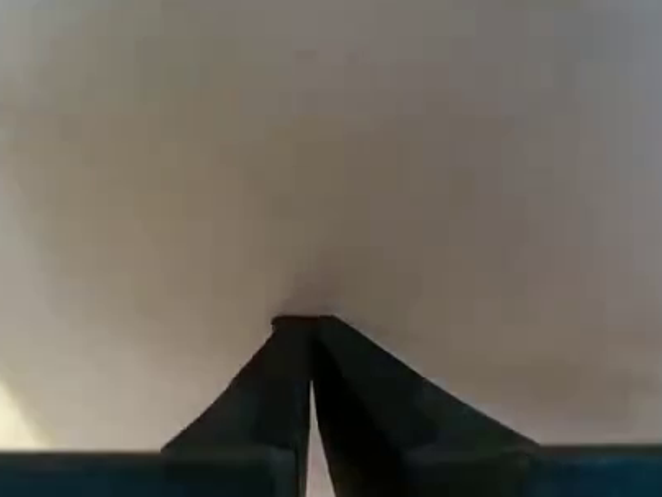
what is distance of pixel (279, 341) to the camera
(in cm) Answer in a sentence.
Answer: In this image, the depth of pixel (279, 341) is roughly 9.1 cm.
Checking: how far is pixel (282, 433) from pixel (374, 487) (cm)? Answer in a sentence.
Answer: Measured point to point, pixel (282, 433) and pixel (374, 487) are 1.5 cm apart.
At what distance from the camera does pixel (282, 433) appear (cm)? Answer in a sentence.
Answer: The z-distance from the camera to pixel (282, 433) is 6.1 cm.
Give me the range from the camera to pixel (367, 364). (in cm) Answer in a sentence.
Answer: Pixel (367, 364) is at a depth of 8.3 cm.
What's the camera's distance to pixel (326, 307) (cm)? Answer in a sentence.
Answer: From where the picture was taken, pixel (326, 307) is about 11.1 cm away.
From where this photo was taken, how far away is pixel (374, 487) (cm)? Answer in a sentence.
Answer: The range from the camera to pixel (374, 487) is 6.7 cm.
Along the viewing direction, how far away is pixel (282, 378) (cm)? Answer in a sentence.
Answer: The scene depth at pixel (282, 378) is 7.6 cm.
